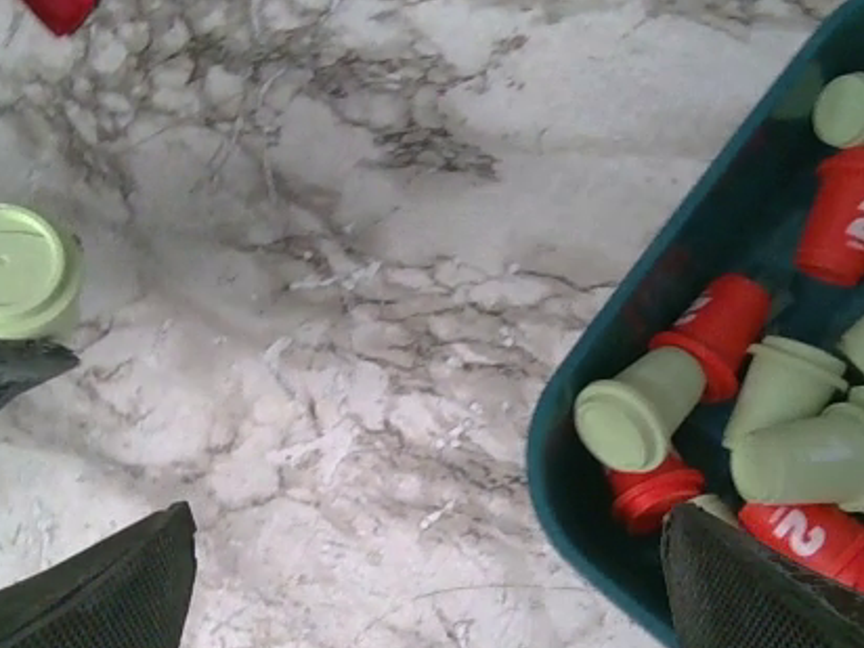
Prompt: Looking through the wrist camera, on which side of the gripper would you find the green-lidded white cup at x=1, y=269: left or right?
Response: left

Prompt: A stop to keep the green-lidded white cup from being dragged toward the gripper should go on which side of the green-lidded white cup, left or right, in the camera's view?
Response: right

